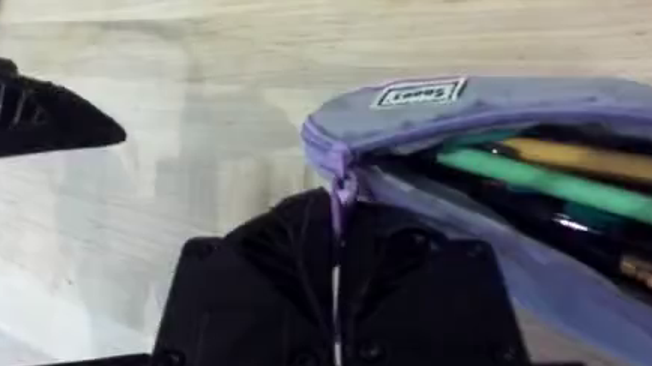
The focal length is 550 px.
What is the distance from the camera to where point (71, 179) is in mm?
449

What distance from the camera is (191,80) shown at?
0.386 m

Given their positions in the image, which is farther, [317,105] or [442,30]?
[317,105]

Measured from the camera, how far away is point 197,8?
0.387 m

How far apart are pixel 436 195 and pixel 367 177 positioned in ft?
0.095

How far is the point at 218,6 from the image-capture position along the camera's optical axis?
0.376 m

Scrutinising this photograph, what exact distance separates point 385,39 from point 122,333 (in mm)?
284

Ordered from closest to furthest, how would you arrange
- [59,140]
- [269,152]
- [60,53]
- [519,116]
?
1. [519,116]
2. [59,140]
3. [269,152]
4. [60,53]

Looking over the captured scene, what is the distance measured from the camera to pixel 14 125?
21.6 cm

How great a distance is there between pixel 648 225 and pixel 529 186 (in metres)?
0.048

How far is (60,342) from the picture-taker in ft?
1.459

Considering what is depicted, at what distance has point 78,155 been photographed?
1.464 feet

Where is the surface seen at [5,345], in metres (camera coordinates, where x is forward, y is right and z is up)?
(0.484, -0.278, -0.141)

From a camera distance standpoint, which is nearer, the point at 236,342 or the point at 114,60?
the point at 236,342

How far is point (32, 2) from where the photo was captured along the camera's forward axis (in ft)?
1.615

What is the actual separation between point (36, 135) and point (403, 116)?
0.145 m

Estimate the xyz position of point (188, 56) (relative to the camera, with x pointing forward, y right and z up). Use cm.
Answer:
(38.9, -9.8, 9.1)

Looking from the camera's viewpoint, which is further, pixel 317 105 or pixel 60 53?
pixel 60 53

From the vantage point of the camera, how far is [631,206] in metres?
0.219

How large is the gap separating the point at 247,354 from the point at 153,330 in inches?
12.07

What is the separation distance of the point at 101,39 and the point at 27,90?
0.248 m

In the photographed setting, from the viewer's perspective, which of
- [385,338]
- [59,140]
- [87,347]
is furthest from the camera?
[87,347]

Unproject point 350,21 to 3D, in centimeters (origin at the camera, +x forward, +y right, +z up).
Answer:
(32.2, 1.5, 9.6)
